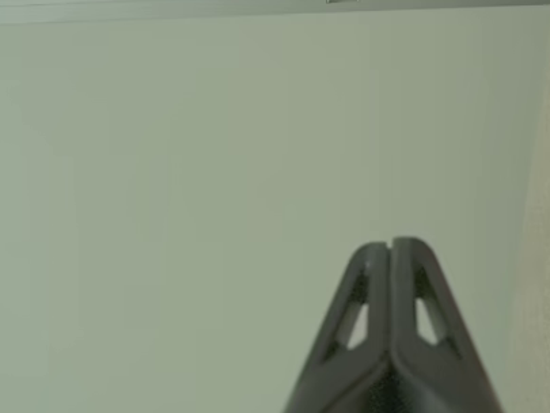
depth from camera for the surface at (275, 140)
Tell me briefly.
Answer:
The camera is 25.6 inches from the surface at (275, 140).
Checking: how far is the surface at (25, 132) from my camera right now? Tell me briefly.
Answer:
About 26.4 inches.
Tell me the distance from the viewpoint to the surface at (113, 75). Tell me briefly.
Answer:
Estimated at 24.9 inches.
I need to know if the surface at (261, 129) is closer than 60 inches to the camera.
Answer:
yes
